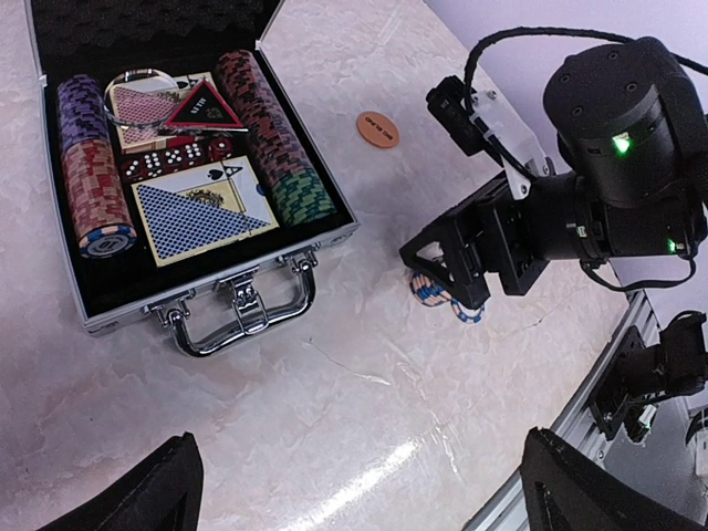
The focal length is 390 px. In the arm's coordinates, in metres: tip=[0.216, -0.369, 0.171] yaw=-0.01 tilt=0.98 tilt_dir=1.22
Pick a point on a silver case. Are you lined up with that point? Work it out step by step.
Silver case: pixel (128, 313)
Going straight down, the gripper lands at: (246, 445)
Offset right in the picture: about -0.082 m
Offset up in the picture: about 0.068 m
Picture right, in the arm's axes = (cos(yaw), sin(yaw)) = (cos(-0.01), sin(-0.01)) = (1.000, -0.010)
Picture up, in the arm's axes = (-sin(yaw), cos(yaw)) = (0.010, 1.000)
Move = offset right * picture right + offset up * picture up = -0.082 * (1.000, -0.010) + 0.068 * (0.010, 1.000) = (-0.081, 0.069) m
New position = tip + move = (0.216, -0.369) + (-0.081, 0.069) = (0.135, -0.300) m
Distance to move = sqrt((-0.081)^2 + 0.069^2) = 0.106 m
Lined up (within 0.02 m)? 0.106 >= 0.02, so no
